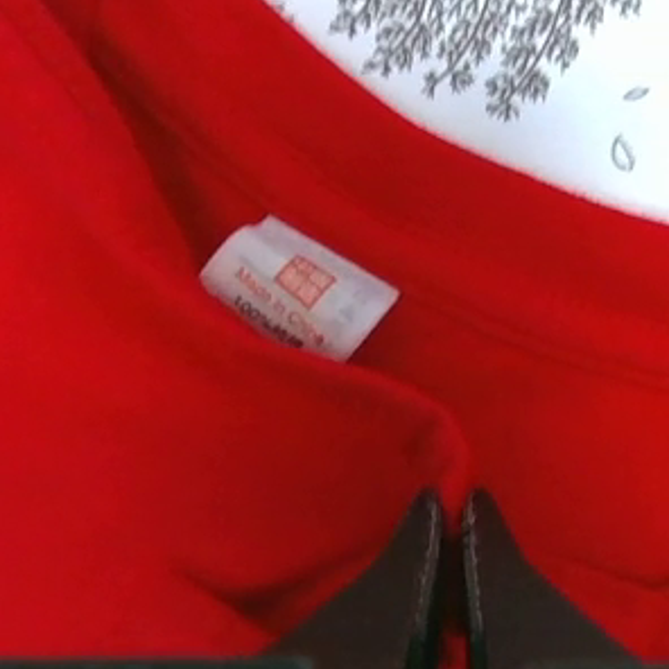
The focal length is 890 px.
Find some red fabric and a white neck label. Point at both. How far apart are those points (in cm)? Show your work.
Red fabric: pixel (21, 446), depth ≈ 15.1 cm
White neck label: pixel (297, 292), depth ≈ 14.5 cm
Gap in the image plane ≈ 5.5 cm
Depth gap = 15.1 - 14.5 = 0.6 cm
Total distance = √(gap in the image plane² + depth gap²) = √(5.5² + 0.6²) = 5.5 cm
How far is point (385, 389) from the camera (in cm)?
14.4
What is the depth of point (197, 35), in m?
0.14
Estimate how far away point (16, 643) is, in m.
0.16
